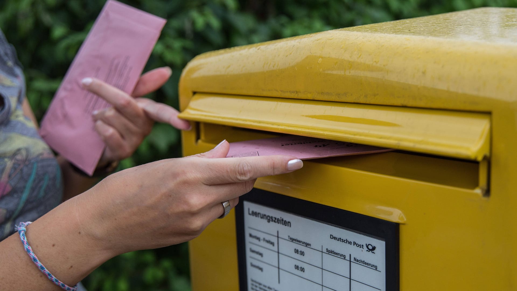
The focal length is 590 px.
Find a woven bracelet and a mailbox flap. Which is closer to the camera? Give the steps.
Woven bracelet: pixel (37, 261), depth: about 48.5 cm
Mailbox flap: pixel (352, 121), depth: about 42.7 cm
Compare the depths: 42.7 < 48.5
Answer: mailbox flap
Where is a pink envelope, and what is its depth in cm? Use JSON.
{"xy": [299, 147], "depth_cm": 47.3}
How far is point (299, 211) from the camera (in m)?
0.479
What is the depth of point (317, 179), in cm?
46.0
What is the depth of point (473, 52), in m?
0.388
